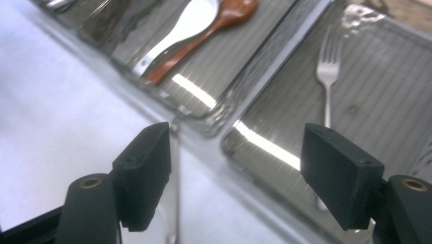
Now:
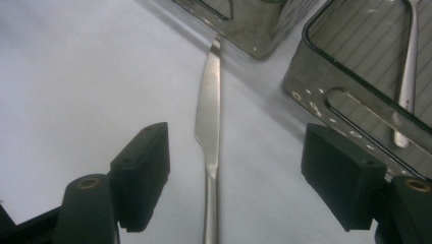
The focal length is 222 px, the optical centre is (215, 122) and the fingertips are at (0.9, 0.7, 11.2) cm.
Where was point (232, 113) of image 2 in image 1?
[188, 185]
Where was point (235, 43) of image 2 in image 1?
[189, 124]
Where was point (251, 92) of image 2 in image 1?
[203, 166]
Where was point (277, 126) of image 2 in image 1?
[225, 195]
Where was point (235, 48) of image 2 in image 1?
[189, 128]
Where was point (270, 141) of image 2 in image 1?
[220, 209]
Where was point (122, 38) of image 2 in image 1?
[97, 121]
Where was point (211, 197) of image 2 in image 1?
out of view
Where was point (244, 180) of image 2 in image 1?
out of view
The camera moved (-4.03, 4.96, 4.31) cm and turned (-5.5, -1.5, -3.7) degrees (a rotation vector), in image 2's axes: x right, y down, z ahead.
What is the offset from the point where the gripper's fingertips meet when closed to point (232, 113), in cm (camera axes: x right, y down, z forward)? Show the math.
Match in image 1: (188, 185)
Lens distortion: small
Without the rotation = (188, 185) rotated by (5.5, 1.5, 3.7) degrees = (191, 161)
Parallax in y = 161 - 113 = 48 px
Pixels from centre = 161 - 122 = 39 px
Depth = (focal length * move down - pixels from centre * move ahead) / parallax = (222 * 4.96 - 39 * 4.31) / 48 = (1101.12 - 168.09) / 48 = 933.03 / 48 = 19.4 cm
Right of the camera = (x - centre x) * depth / focal length = (232 - 215) * 19.4 / 222 = 1.5 cm
Down from the camera = (y - centre y) * depth / focal length = (113 - 122) * 19.4 / 222 = -0.8 cm
Offset = (right, down, depth) - fingertips = (1.5, -0.8, 19.4) - (0.9, 0.7, 11.2) = (0.6, -1.5, 8.2) cm
Is that point where the fingertips would close? no
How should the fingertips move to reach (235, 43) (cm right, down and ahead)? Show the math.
Match in image 1: (189, 124)
Lens distortion: small
Without the rotation = (189, 124) rotated by (5.5, 1.5, 3.7) degrees = (195, 101)
Parallax in y = 101 - 43 = 58 px
Pixels from centre = 101 - 122 = -21 px
Depth = (focal length * move down - pixels from centre * move ahead) / parallax = (222 * 4.96 - (-21) * 4.31) / 58 = (1101.12 - (-90.51)) / 58 = 1191.63 / 58 = 20.5 cm
Right of the camera = (x - centre x) * depth / focal length = (235 - 215) * 20.5 / 222 = 1.8 cm
Down from the camera = (y - centre y) * depth / focal length = (43 - 122) * 20.5 / 222 = -7.3 cm
Offset = (right, down, depth) - fingertips = (1.8, -7.3, 20.5) - (0.9, 0.7, 11.2) = (0.9, -8.0, 9.3) cm
Is that point where the fingertips would close? no
